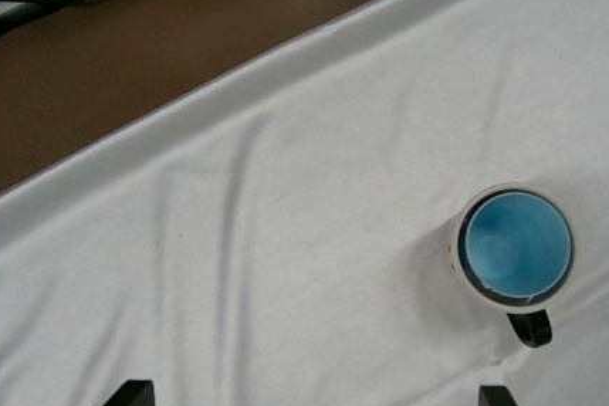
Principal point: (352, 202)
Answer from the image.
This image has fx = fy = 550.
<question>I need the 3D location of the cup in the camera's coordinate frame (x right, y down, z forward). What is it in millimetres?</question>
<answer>[132, 30, 460]</answer>
